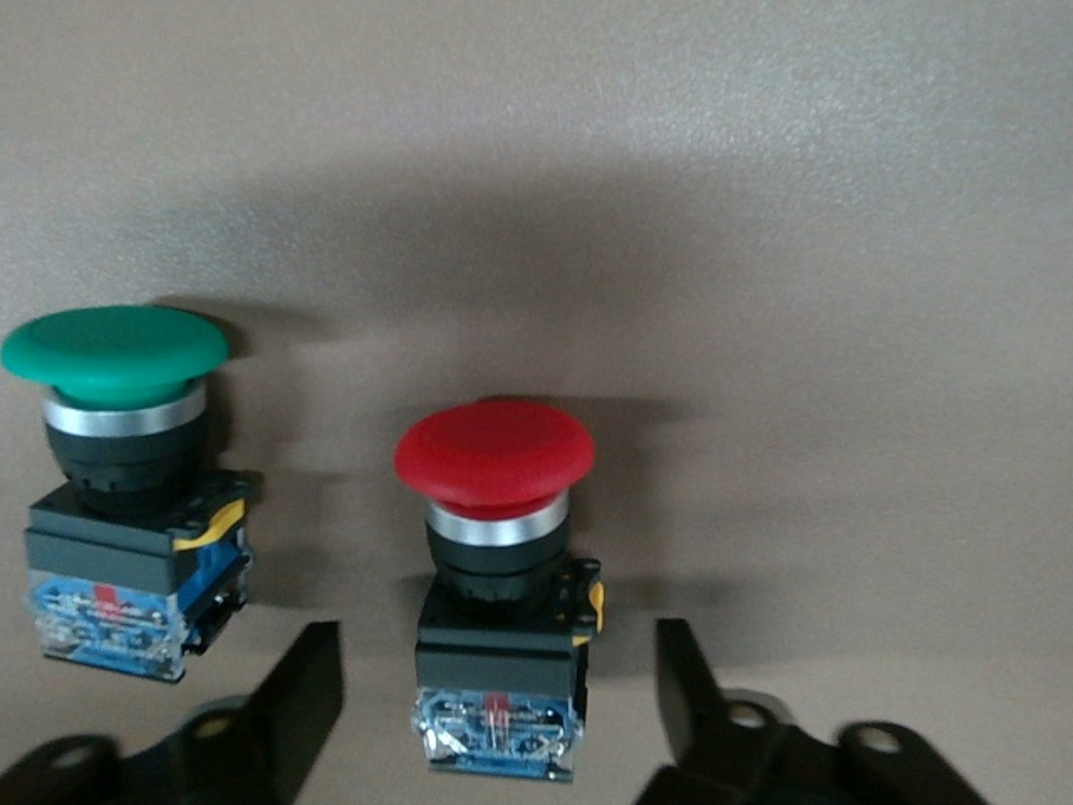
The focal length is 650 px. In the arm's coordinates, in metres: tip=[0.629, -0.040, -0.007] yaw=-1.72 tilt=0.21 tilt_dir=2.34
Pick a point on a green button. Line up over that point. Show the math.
Green button: at (114, 351)
Where the gripper would land: (497, 641)
Offset right in the image ≈ -0.068 m
Offset up in the image ≈ 0.079 m
Image right, in the arm's axes = (cos(yaw), sin(yaw)) = (cos(-1.72), sin(-1.72)) = (-0.149, -0.989)
Image up, in the arm's axes = (-sin(yaw), cos(yaw)) = (0.989, -0.149)
Move = offset right * image right + offset up * image up = -0.068 * (-0.149, -0.989) + 0.079 * (0.989, -0.149) = (0.088, 0.055) m
Target = tip + move = (0.629, -0.040) + (0.088, 0.055) = (0.717, 0.015) m
Length of the move = sqrt(0.088^2 + 0.055^2) = 0.104 m
Already lined up (within 0.02 m)? 0.104 >= 0.02, so no
